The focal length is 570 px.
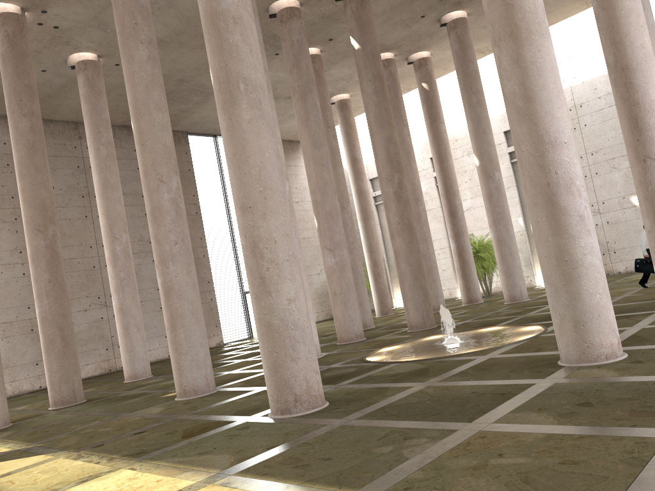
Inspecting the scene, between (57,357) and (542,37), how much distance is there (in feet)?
42.1

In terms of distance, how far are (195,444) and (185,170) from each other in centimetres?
2150

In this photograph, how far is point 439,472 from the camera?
4.57 metres

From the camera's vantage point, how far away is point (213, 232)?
27.8 meters

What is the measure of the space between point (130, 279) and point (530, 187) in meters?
13.5

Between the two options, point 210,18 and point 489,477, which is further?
point 210,18

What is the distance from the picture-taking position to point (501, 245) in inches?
775

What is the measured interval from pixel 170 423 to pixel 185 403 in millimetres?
1882

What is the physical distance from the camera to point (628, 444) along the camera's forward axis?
441 cm

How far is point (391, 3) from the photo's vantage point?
18.7 m

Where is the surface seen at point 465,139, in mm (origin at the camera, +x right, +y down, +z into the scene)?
(6780, -5239, 27902)

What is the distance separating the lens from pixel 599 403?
565cm

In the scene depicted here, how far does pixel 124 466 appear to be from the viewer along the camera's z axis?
677 centimetres

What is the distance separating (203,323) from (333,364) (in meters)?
2.93

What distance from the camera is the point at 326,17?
1883 centimetres

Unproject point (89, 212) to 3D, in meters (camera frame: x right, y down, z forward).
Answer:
(-9.83, -1.36, 23.46)

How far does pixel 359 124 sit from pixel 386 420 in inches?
1087

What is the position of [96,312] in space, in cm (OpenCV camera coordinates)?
(-930, 270, 2288)

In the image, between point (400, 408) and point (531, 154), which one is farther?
point (531, 154)

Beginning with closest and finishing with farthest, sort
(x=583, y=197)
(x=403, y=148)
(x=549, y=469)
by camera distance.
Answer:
(x=549, y=469) < (x=583, y=197) < (x=403, y=148)

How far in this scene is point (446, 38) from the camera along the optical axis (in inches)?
883

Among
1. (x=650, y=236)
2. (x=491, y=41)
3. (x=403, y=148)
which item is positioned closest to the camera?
(x=491, y=41)
